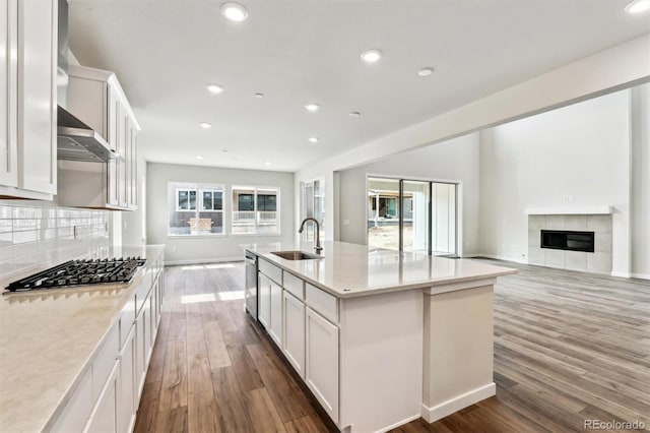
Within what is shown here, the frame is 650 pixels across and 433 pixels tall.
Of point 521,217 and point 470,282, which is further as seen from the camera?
point 521,217

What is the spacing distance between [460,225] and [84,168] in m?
8.36

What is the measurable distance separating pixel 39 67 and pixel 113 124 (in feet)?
3.74

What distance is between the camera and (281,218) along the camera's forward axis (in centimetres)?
863

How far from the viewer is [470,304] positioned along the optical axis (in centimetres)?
196

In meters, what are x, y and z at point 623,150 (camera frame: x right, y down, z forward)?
(6.03, -1.33, 5.86)

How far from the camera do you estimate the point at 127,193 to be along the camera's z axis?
2.69 meters

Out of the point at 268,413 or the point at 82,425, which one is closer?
the point at 82,425

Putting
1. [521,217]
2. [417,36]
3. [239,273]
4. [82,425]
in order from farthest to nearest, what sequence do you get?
[521,217]
[239,273]
[417,36]
[82,425]

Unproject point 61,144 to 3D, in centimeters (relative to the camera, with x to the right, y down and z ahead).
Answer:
(-152, -41, 167)

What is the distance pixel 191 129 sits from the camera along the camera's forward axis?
15.0 feet

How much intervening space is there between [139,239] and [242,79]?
4230 mm

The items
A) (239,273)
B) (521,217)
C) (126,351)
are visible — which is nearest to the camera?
(126,351)

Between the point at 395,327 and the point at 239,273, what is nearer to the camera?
the point at 395,327

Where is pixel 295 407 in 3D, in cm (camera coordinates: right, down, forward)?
(-20, 128, 195)

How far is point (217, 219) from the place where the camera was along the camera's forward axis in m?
7.98

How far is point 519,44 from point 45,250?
12.9 feet

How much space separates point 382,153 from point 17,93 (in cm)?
471

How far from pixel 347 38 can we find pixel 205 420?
288 centimetres

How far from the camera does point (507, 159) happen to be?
806cm

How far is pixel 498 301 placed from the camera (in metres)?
4.20

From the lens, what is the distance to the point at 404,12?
1995 millimetres

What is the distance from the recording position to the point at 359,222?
696 cm
